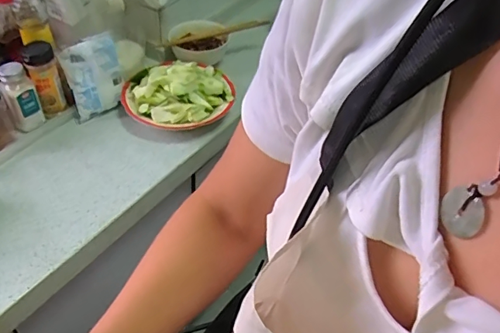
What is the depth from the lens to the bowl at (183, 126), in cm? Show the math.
Edges: (121, 105), (236, 94)
True size parallel to the image plane ≈ 21.3 cm
Size in pixels = √((236 - 121)² + (105 - 94)²) = 116 px
Focal length ≈ 460 px
Distance from the camera = focal length · true size / size in pixels = 460 · 21.3 / 116 = 84.5 cm
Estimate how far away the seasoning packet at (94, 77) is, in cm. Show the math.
Edges: (83, 40), (108, 110)
True size parallel to the image plane ≈ 13.7 cm
Size in pixels = √((108 - 83)² + (110 - 40)²) = 74 px
Distance from the camera = focal length · true size / size in pixels = 460 · 13.7 / 74 = 85.2 cm
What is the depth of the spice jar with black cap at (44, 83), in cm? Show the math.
Edges: (33, 42), (55, 114)
True size parallel to the image plane ≈ 13.8 cm
Size in pixels = √((55 - 33)² + (114 - 42)²) = 75 px
Distance from the camera = focal length · true size / size in pixels = 460 · 13.8 / 75 = 84.6 cm
